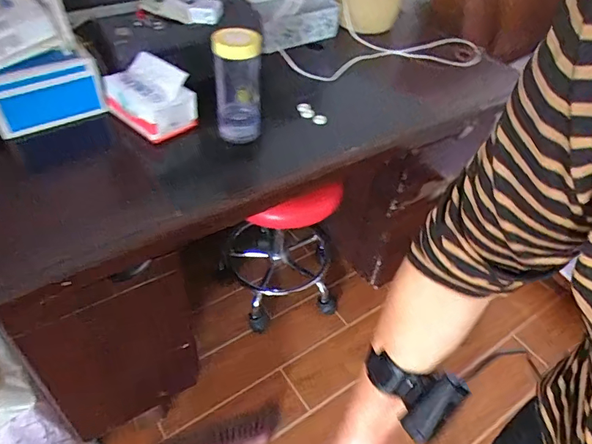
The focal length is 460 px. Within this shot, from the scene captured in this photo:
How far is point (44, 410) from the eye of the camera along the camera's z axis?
0.936 meters

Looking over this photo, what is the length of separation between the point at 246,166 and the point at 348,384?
676 millimetres

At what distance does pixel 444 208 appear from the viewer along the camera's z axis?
388 mm

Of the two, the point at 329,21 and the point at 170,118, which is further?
the point at 329,21

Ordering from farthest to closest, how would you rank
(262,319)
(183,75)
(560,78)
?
(262,319) → (183,75) → (560,78)

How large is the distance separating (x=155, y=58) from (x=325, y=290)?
2.654ft

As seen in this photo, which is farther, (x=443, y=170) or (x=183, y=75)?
(x=443, y=170)

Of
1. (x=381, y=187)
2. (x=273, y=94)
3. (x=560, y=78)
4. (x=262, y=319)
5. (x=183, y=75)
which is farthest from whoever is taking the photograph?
(x=262, y=319)

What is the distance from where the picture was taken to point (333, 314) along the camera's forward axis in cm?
149.7

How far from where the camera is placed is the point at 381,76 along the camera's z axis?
1.117 meters

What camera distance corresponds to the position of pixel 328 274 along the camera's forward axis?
1.492m

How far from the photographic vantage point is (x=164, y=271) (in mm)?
778

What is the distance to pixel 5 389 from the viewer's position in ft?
2.957

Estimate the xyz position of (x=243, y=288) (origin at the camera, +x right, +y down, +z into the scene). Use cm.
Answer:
(-17.0, 21.6, 148.1)

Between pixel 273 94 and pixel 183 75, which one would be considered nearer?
pixel 183 75

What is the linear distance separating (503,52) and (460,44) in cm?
45.9

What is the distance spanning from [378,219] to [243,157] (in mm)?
401

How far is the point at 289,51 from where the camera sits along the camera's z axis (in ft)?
3.465

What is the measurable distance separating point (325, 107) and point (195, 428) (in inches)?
34.42

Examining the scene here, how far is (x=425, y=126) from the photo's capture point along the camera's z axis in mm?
889

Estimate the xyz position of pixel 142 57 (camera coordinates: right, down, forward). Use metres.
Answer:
(-0.286, -0.306, 0.848)

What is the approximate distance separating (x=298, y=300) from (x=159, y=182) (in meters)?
0.683

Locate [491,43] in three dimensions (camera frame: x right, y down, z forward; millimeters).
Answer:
(598, -545, 1395)
